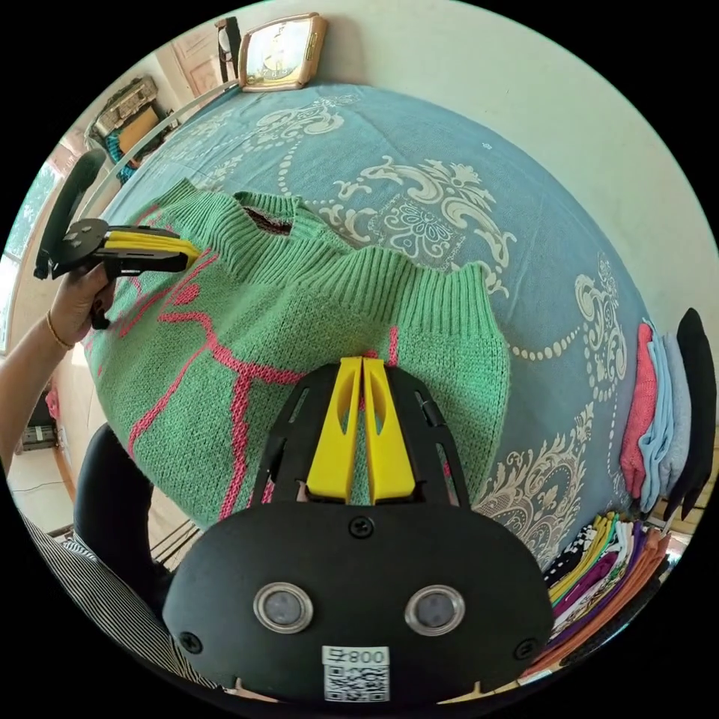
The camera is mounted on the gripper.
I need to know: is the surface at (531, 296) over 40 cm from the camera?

no

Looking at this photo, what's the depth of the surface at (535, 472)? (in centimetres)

about 22.9 cm

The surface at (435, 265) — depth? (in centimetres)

about 25.8 cm

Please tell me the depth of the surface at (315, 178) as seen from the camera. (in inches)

about 10.5 in

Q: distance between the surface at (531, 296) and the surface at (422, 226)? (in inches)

about 7.9 in

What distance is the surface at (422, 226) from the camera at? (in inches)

about 10.3 in

